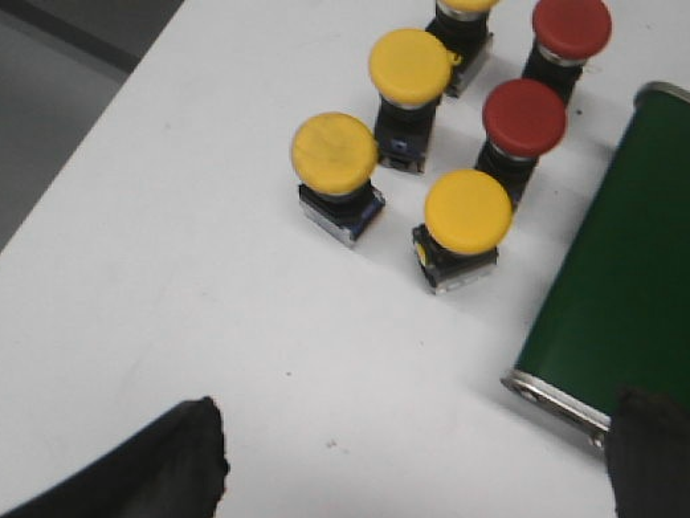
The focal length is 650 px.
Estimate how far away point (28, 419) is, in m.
0.32
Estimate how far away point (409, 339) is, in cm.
34.4
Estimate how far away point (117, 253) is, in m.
0.35
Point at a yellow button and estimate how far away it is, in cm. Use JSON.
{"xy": [469, 206], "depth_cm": 28.3}
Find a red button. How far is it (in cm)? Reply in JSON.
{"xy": [525, 118], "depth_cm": 29.6}
